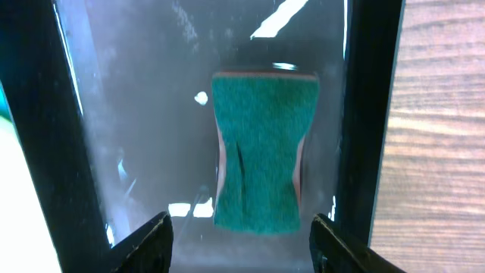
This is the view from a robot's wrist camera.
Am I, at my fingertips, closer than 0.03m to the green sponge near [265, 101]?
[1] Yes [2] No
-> [2]
